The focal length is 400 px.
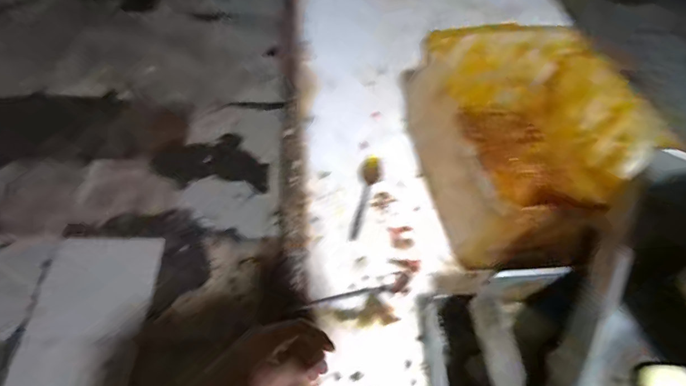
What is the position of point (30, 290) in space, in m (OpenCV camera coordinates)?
(-1.280, 0.399, 1.600)

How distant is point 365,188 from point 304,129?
180 mm

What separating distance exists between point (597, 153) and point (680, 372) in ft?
1.440

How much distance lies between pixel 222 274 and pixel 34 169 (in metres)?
1.056

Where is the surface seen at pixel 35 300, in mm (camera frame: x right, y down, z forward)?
(-1257, 439, 1598)

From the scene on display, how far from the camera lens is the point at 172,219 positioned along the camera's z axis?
5.781 feet

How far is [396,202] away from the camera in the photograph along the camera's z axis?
2.306 ft

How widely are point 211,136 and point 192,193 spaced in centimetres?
41.3

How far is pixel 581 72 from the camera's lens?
2.308 feet

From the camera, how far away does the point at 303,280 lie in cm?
61.0

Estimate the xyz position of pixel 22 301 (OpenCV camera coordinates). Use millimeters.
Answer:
(-1298, 440, 1583)

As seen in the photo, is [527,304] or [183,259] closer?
[527,304]

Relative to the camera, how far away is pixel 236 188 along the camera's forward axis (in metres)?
1.893

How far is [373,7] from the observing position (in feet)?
4.744

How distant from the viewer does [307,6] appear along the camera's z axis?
4.278 feet

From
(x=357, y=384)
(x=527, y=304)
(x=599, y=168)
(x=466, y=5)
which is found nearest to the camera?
(x=527, y=304)

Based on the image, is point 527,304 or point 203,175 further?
point 203,175

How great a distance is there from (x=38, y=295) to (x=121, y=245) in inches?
13.96

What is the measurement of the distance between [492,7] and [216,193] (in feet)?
4.567

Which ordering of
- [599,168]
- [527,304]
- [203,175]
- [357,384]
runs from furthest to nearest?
[203,175] > [599,168] > [357,384] > [527,304]

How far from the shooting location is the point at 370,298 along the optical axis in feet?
1.930

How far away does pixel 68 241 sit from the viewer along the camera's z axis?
165.6 centimetres

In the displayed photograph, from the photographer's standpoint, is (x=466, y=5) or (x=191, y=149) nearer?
(x=466, y=5)
